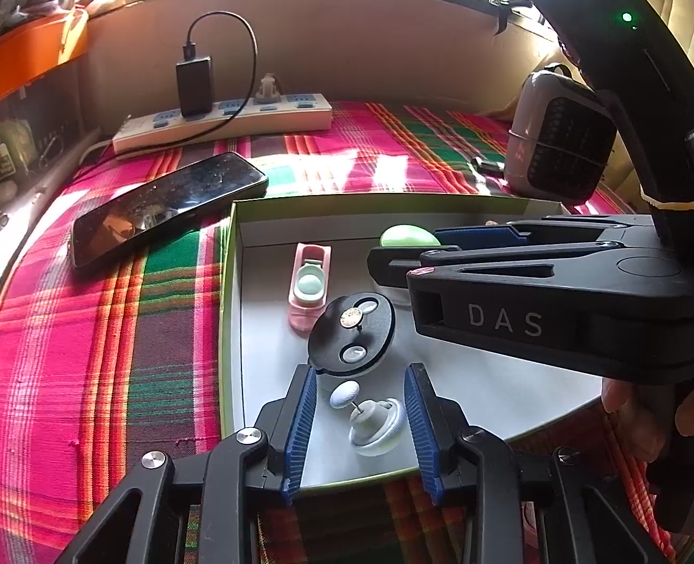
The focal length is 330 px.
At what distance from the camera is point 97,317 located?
0.15 meters

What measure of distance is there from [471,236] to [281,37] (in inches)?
16.99

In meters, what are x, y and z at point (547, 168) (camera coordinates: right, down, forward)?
(0.189, -0.109, 0.252)

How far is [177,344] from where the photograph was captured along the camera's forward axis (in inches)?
5.80

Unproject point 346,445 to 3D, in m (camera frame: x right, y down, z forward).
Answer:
(-0.001, 0.067, 0.122)

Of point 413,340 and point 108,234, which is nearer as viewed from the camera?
point 413,340

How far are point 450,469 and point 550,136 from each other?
290mm

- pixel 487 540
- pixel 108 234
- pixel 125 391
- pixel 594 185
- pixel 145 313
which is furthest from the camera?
pixel 594 185

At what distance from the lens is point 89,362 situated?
0.432 ft

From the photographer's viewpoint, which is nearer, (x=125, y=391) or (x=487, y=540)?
(x=487, y=540)

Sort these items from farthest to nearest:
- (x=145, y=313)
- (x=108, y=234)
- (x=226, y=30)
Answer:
1. (x=226, y=30)
2. (x=108, y=234)
3. (x=145, y=313)

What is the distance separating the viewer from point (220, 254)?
191 millimetres

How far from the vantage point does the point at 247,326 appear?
15.6 centimetres

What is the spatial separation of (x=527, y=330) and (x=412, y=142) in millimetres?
332

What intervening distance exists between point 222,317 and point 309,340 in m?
0.04

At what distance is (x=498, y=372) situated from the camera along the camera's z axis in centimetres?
15.1

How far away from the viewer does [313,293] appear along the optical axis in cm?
14.7

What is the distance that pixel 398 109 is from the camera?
42.9 centimetres

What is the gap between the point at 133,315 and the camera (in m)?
0.15

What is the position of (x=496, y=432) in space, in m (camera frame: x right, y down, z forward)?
(0.070, 0.070, 0.129)

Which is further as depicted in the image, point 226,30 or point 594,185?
point 226,30

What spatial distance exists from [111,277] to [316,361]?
5.83 inches

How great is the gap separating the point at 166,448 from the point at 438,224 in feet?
0.67
